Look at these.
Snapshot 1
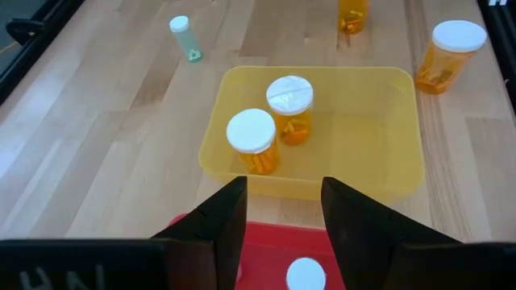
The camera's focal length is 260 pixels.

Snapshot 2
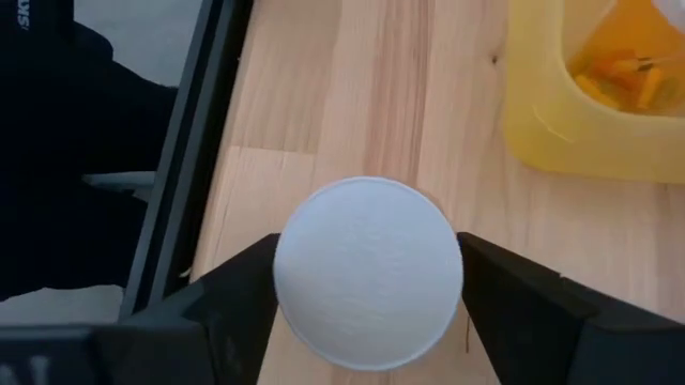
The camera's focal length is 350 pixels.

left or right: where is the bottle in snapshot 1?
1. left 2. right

1

